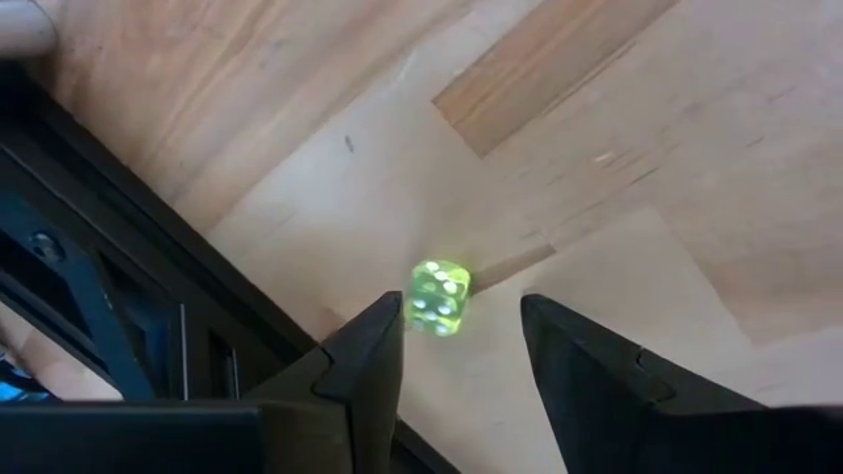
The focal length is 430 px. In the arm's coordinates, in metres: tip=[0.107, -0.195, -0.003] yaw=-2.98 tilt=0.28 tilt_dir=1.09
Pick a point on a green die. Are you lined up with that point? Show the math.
Green die: pixel (437, 298)
Where the gripper would land: (463, 314)
Gap right in the image ≈ -0.006 m
Gap up in the image ≈ 0.006 m
Image right, in the arm's axes = (cos(yaw), sin(yaw)) = (cos(-2.98), sin(-2.98)) = (-0.987, -0.161)
Image up, in the arm's axes = (-sin(yaw), cos(yaw)) = (0.161, -0.987)
Move = gap right × image right + gap up × image up = -0.006 × (-0.987, -0.161) + 0.006 × (0.161, -0.987) = (0.007, -0.005) m
Goal = tip + move = (0.107, -0.195) + (0.007, -0.005) = (0.114, -0.200) m
Length of the move = √(0.007² + (-0.005)²) = 0.009 m
Lined up (within 0.02 m)? 0.009 < 0.02, so yes
